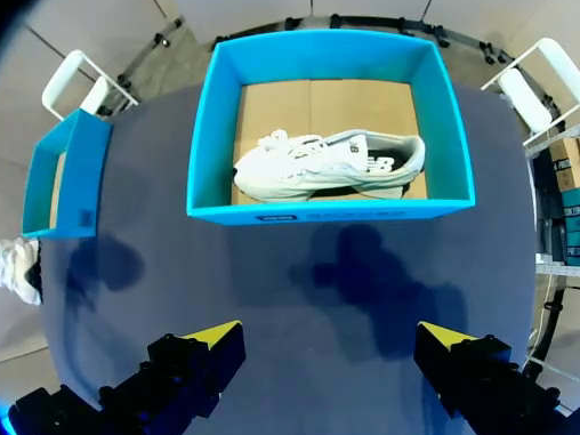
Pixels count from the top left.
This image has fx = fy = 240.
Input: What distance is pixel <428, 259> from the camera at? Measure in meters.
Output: Its depth is about 0.370 meters.
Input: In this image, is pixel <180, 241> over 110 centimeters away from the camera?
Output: No.
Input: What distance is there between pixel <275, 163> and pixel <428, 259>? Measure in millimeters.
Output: Somewhere around 306 millimeters.
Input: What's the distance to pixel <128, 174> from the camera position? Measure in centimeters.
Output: Looks like 47.9 centimeters.
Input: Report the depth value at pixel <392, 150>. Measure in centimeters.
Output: Its depth is about 34.3 centimeters.
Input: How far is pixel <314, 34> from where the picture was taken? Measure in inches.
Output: It's 12.3 inches away.
